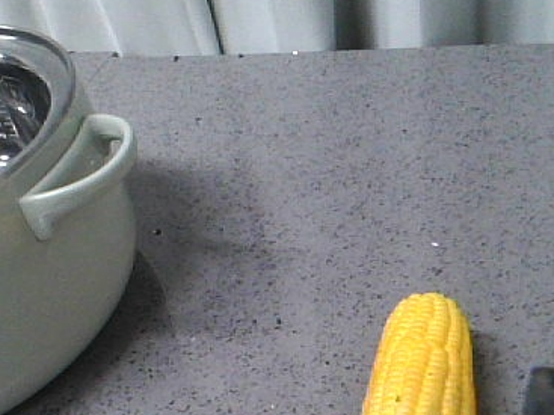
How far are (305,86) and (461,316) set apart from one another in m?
0.31

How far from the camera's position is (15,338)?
0.35m

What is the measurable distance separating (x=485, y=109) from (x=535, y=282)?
0.589 feet

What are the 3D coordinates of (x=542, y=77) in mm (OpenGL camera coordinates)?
(198, 97, -567)

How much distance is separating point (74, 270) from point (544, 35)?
0.45 meters

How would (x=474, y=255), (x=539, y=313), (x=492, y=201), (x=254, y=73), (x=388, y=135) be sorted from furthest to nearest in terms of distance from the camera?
(x=254, y=73)
(x=388, y=135)
(x=492, y=201)
(x=474, y=255)
(x=539, y=313)

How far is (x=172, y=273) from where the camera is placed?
456mm

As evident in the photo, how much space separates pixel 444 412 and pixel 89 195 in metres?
0.18

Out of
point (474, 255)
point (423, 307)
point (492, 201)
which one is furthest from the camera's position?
point (492, 201)

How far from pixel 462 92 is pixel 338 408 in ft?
0.98

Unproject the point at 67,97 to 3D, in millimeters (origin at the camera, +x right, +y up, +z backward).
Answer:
(-106, 56, -371)

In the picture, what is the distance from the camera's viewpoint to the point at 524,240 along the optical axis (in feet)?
1.42

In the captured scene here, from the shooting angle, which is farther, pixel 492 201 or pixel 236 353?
pixel 492 201

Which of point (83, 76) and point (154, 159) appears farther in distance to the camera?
point (83, 76)

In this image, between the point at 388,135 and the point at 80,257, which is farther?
the point at 388,135

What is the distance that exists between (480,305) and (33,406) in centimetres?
24.4

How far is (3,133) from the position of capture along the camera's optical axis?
473 mm

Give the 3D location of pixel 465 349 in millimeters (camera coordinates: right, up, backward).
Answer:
(84, -63, -333)

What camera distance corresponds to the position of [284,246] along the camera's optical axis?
1.510ft

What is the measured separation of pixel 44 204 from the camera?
0.33m

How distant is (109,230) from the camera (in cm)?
38.8

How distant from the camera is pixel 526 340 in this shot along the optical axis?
0.38 m

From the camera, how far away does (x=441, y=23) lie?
2.108 feet
